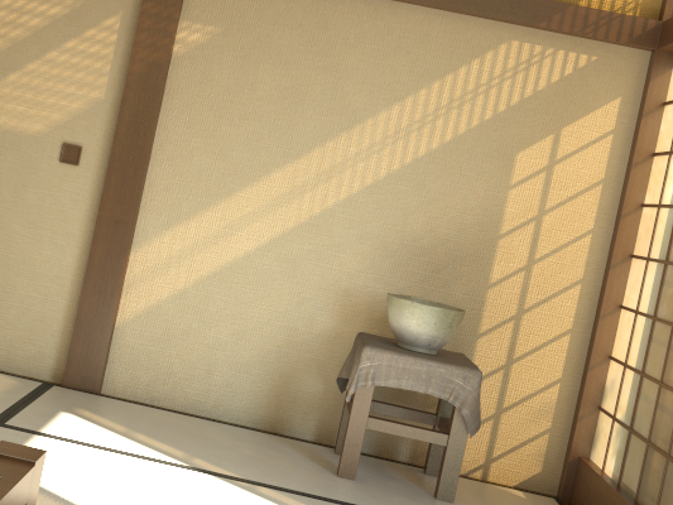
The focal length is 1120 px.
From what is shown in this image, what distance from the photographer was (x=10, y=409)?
4.82 meters

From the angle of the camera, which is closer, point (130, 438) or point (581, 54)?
point (130, 438)

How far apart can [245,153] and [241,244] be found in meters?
0.46

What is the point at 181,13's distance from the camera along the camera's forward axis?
5.53 metres

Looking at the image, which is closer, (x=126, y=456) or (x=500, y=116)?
(x=126, y=456)

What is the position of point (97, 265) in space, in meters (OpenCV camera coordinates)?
(-1.19, 0.07, 5.51)

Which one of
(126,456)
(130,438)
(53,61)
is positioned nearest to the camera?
(126,456)

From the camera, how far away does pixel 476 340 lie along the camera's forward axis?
5658 millimetres

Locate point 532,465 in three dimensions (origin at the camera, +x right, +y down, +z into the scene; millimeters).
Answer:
(952, 1040, 5695)

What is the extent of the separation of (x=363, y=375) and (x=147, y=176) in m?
1.52

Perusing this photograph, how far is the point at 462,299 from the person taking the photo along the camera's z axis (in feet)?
18.5

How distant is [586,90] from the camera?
18.4 ft

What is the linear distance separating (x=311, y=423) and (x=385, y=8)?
2.10 m

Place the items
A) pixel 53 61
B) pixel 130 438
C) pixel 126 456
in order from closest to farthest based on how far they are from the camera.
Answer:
pixel 126 456 < pixel 130 438 < pixel 53 61

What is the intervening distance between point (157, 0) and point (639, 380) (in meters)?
2.87

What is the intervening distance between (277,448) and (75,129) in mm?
1873

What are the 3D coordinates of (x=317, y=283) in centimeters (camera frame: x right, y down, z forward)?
(-10, 15, 562)

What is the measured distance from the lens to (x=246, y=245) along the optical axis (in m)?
5.60

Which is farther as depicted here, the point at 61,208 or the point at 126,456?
the point at 61,208

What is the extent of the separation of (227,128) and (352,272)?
95cm

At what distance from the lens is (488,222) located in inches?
222

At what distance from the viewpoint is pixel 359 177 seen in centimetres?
560

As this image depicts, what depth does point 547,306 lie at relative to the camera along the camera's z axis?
18.6ft
